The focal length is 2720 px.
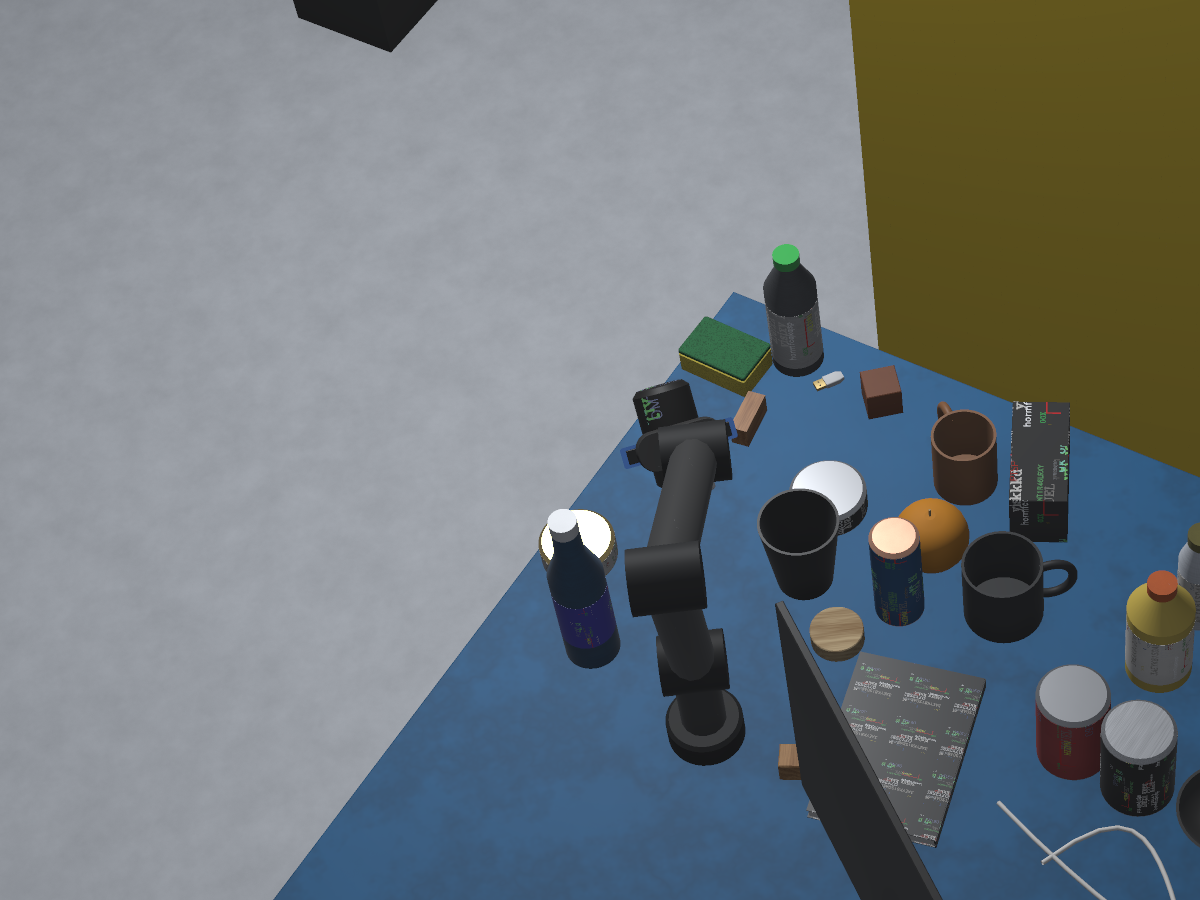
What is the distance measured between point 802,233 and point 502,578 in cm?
74.9

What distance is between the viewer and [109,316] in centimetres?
423.8

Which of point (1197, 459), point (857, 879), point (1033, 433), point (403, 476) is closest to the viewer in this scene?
point (857, 879)

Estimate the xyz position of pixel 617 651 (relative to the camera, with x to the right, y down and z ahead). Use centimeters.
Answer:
(1.9, 21.7, 292.5)

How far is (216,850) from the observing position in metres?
3.626

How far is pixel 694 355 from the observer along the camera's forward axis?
3118 mm

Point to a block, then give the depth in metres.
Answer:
[749,417], 3.064 metres

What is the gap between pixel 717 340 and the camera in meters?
3.127

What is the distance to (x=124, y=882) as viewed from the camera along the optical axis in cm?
361.5

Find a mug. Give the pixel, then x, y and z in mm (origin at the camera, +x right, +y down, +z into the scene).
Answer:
[1007,586], at (436, 146, 2909)

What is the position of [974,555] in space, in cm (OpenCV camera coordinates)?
(39.5, 11.1, 286.6)

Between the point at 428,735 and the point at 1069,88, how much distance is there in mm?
1038

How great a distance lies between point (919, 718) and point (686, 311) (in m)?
1.378

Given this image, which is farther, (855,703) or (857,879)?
(855,703)

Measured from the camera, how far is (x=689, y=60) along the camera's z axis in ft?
14.462

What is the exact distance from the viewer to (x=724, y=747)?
2806 millimetres

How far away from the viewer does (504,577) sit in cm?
383.3

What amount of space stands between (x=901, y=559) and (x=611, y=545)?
346 mm

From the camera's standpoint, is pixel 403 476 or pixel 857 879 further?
pixel 403 476
